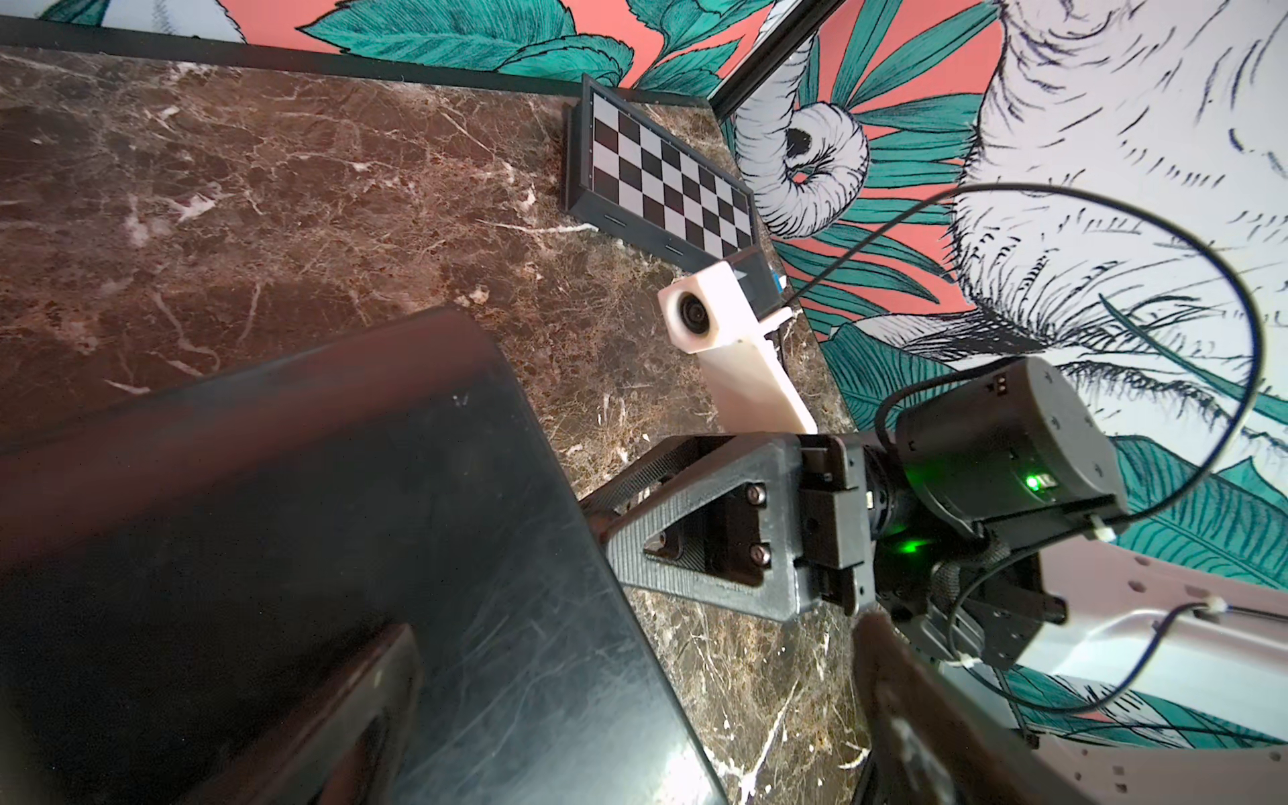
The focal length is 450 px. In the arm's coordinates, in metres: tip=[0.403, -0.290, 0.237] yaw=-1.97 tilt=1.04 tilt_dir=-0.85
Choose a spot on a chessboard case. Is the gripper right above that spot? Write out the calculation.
Chessboard case: at (646, 188)
Where the gripper would land: (556, 637)
Error right in the picture ≈ 0.144 m
Error up in the picture ≈ 0.356 m
Picture right, in the arm's axes = (cos(yaw), sin(yaw)) = (cos(-1.97), sin(-1.97)) = (-0.389, -0.921)
Picture up, in the arm's axes = (-sin(yaw), cos(yaw)) = (0.921, -0.389)
Move = error right · picture right + error up · picture up = 0.144 · (-0.389, -0.921) + 0.356 · (0.921, -0.389) = (0.272, -0.271) m
Goal = tip + move = (0.403, -0.290) + (0.272, -0.271) = (0.675, -0.561) m
Length of the move = √(0.272² + (-0.271)²) = 0.384 m
Lined up (within 0.02 m)? 0.384 ≥ 0.02, so no
